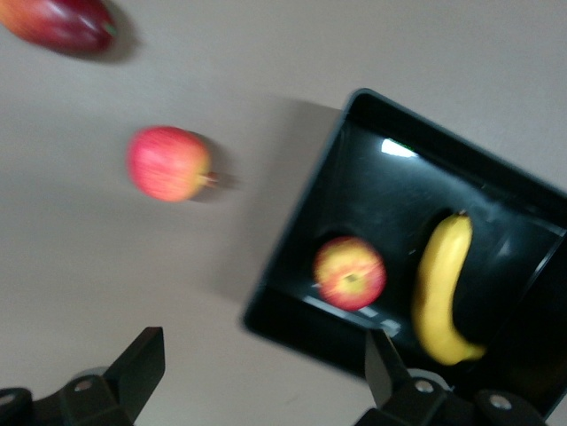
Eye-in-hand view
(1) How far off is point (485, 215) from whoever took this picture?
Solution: The camera is 39.4 cm from point (485, 215).
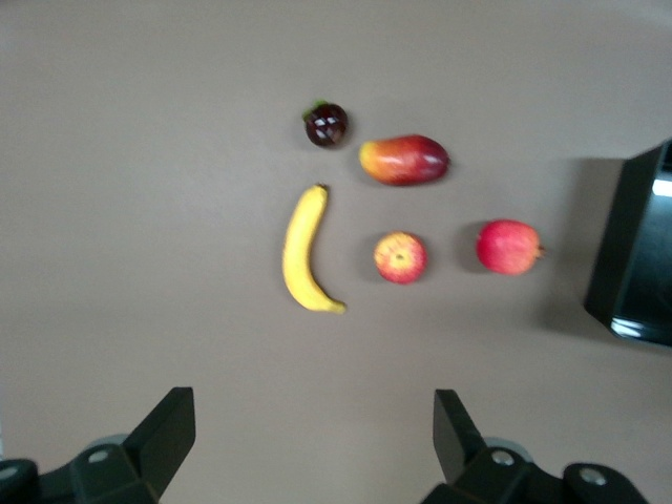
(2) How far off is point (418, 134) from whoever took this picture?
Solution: The camera is 54.8 cm from point (418, 134).
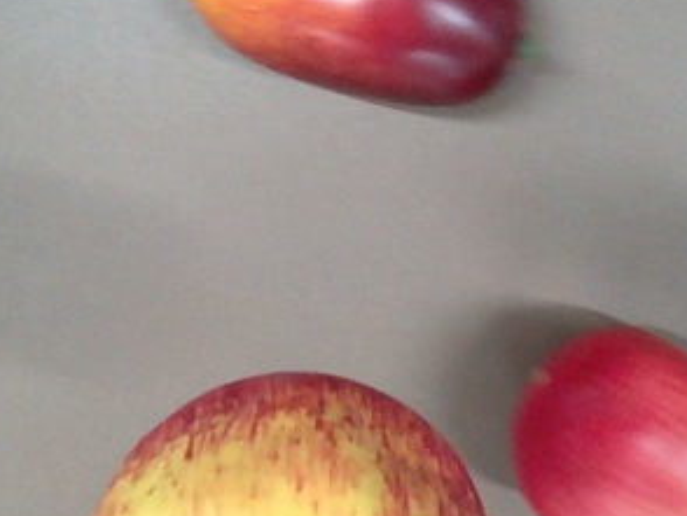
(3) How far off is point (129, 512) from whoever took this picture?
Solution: The camera is 12.6 cm from point (129, 512).
